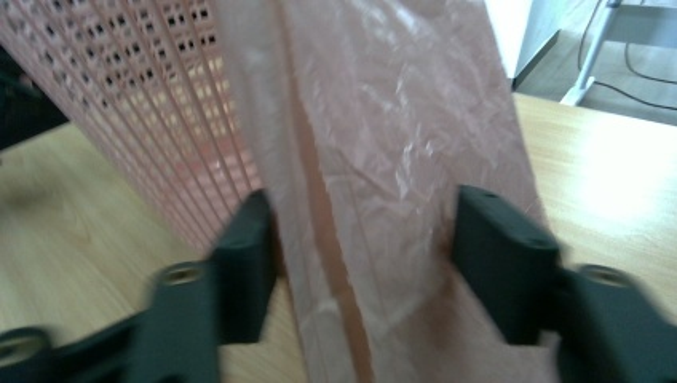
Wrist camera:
[request] Would you say the point at [671, 278] sits under 60 cm away from the camera? (Y/N)
[reply] Y.
[request] distance from camera to the point at [626, 230], in centimetres? Number only.
[reply] 30
[request] Quick one: how much further out is the point at [574, 99] than the point at [589, 229], in centimetres? Number only.
[reply] 125
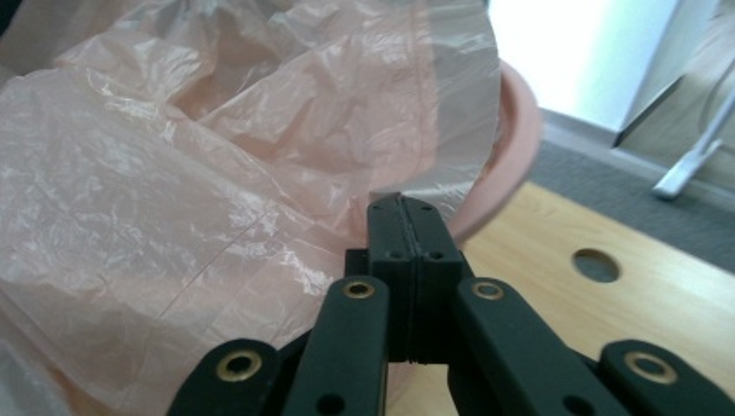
[request] Would you say the point at [611, 123] sits under 80 cm away from the camera? (Y/N)
[reply] N.
[request] distance from camera to the point at [588, 21], in centimetres? Number only.
[reply] 145
[request] Quick one: how much further out is the point at [612, 167] than the point at [380, 248], in centimetres? Number only.
[reply] 145
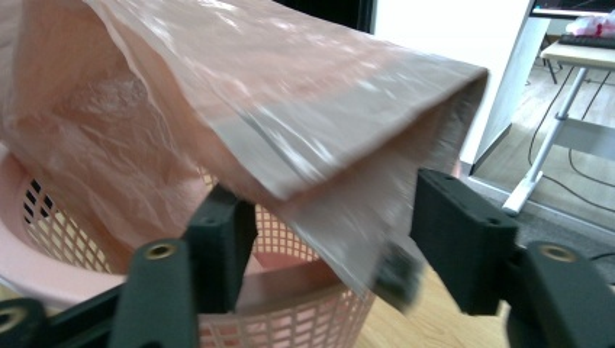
[request] Would you say the point at [438, 255] sits under 4 cm away from the camera? (Y/N)
[reply] N.
[request] distance from camera to the point at [525, 110], in centimetres? Number only.
[reply] 259
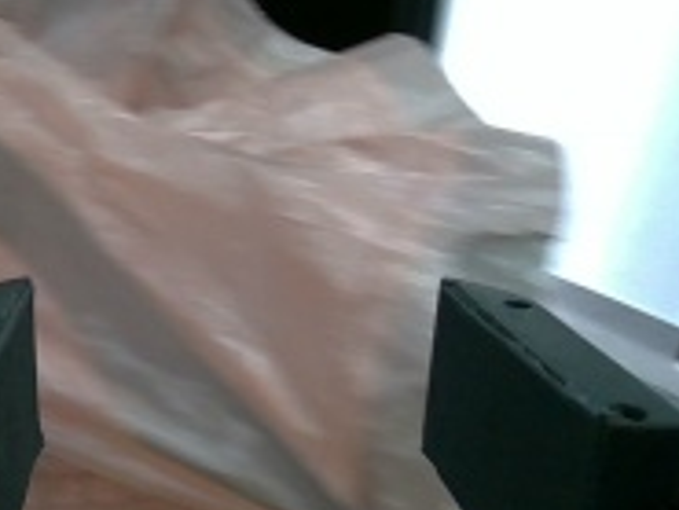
[request] Would you say the point at [401, 16] sits under 100 cm away from the camera? (Y/N)
[reply] N.
[request] distance from camera to the point at [622, 166], in centimetres? Number only.
[reply] 184
